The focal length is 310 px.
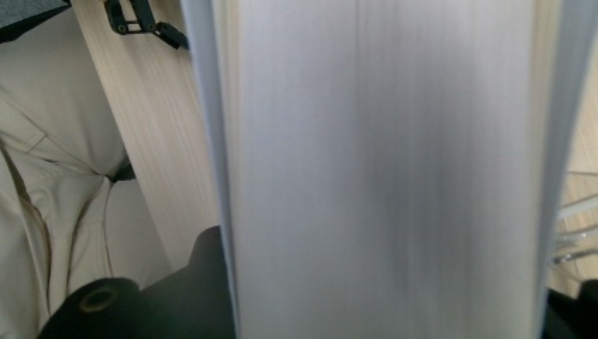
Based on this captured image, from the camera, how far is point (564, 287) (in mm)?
312

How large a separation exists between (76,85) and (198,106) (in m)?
0.18

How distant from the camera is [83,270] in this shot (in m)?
0.37

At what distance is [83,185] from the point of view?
1.321 feet

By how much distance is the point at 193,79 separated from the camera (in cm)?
30.5

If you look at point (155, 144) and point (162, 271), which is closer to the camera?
point (155, 144)

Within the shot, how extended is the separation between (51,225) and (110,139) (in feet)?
0.41

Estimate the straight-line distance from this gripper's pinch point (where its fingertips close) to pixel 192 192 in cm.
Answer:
23.1

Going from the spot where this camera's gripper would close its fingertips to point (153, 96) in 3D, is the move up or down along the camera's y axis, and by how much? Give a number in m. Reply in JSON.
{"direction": "up", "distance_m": 0.079}

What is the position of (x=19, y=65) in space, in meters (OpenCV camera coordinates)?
(-0.334, -0.123, 0.364)

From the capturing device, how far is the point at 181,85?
0.30 m

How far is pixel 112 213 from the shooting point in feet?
1.31

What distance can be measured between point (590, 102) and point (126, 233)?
53.4 centimetres

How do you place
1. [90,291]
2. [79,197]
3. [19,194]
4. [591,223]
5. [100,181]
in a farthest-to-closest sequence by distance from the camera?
1. [100,181]
2. [79,197]
3. [19,194]
4. [591,223]
5. [90,291]

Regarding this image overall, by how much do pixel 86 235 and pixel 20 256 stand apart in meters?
0.06

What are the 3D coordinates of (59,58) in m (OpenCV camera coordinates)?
(-0.287, -0.133, 0.366)

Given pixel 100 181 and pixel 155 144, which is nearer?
pixel 155 144

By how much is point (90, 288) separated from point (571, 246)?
0.41 meters

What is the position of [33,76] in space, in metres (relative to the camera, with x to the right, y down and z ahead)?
(-0.316, -0.110, 0.363)

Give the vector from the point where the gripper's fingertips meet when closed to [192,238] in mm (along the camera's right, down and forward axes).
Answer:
(-117, 64, 201)

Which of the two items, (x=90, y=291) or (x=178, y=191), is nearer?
(x=90, y=291)

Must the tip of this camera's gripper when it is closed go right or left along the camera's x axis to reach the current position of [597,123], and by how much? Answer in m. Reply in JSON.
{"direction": "right", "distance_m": 0.286}

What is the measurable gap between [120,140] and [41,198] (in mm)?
116

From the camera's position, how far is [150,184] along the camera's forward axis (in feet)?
1.02

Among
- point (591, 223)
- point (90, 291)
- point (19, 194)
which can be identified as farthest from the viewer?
point (19, 194)

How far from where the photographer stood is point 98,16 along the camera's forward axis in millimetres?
302

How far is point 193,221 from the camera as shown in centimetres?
31.2
